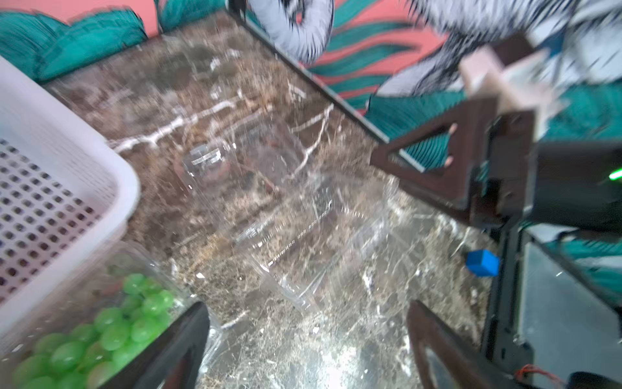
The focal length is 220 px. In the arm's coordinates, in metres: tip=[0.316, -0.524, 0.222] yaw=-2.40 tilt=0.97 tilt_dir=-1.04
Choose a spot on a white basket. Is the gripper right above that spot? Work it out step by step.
White basket: at (68, 184)
Going straight down, the gripper lands at: (258, 309)
Error right in the image: about -0.232 m
Error up in the image: about 0.123 m
Image right, in the arm's axes = (cos(yaw), sin(yaw)) = (cos(-2.40), sin(-2.40)) = (-0.737, -0.675)
Image up, in the arm's axes = (-sin(yaw), cos(yaw)) = (0.675, -0.737)
Move = error right * image right + error up * image up = -0.232 * (-0.737, -0.675) + 0.123 * (0.675, -0.737) = (0.254, 0.066) m
Target = tip + move = (0.316, -0.524) + (0.254, 0.066) = (0.570, -0.458) m
Length of the move = sqrt(0.254^2 + 0.066^2) = 0.262 m
Lined up (within 0.02 m)? 0.262 >= 0.02, so no
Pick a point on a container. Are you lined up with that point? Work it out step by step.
Container: at (121, 288)
Going straight down, the gripper lands at: (258, 309)
Error right in the image: about -0.151 m
Error up in the image: about 0.020 m
Image right, in the arm's axes = (cos(yaw), sin(yaw)) = (cos(-2.40), sin(-2.40)) = (-0.737, -0.675)
Image up, in the arm's axes = (-sin(yaw), cos(yaw)) = (0.675, -0.737)
Move = error right * image right + error up * image up = -0.151 * (-0.737, -0.675) + 0.020 * (0.675, -0.737) = (0.125, 0.087) m
Target = tip + move = (0.316, -0.524) + (0.125, 0.087) = (0.441, -0.437) m
Length of the move = sqrt(0.125^2 + 0.087^2) = 0.152 m
Lined up (within 0.02 m)? 0.152 >= 0.02, so no
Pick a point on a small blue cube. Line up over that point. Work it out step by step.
Small blue cube: at (482, 261)
Going straight down, the gripper lands at: (258, 309)
Error right in the image: about 0.358 m
Error up in the image: about 0.062 m
Image right, in the arm's axes = (cos(yaw), sin(yaw)) = (cos(-2.40), sin(-2.40)) = (-0.737, -0.675)
Image up, in the arm's axes = (-sin(yaw), cos(yaw)) = (0.675, -0.737)
Move = error right * image right + error up * image up = 0.358 * (-0.737, -0.675) + 0.062 * (0.675, -0.737) = (-0.222, -0.287) m
Target = tip + move = (0.316, -0.524) + (-0.222, -0.287) = (0.094, -0.811) m
Length of the move = sqrt((-0.222)^2 + (-0.287)^2) = 0.363 m
Lined up already (within 0.02 m)? 0.363 >= 0.02, so no
